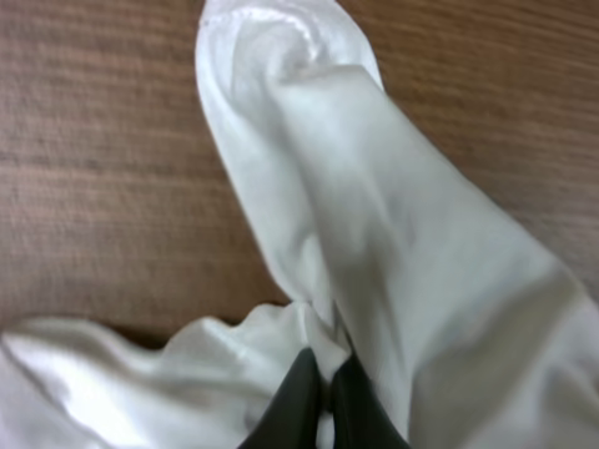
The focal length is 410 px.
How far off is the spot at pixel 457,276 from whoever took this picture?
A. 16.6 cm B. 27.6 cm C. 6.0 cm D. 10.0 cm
D. 10.0 cm
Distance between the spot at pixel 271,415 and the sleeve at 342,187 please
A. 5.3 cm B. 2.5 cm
A. 5.3 cm
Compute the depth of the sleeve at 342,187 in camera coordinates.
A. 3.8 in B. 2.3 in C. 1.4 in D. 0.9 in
A. 3.8 in
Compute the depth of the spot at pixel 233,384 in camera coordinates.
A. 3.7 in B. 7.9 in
A. 3.7 in
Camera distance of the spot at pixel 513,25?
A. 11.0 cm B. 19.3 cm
A. 11.0 cm
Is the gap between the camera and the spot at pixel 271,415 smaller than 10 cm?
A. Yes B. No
A. Yes
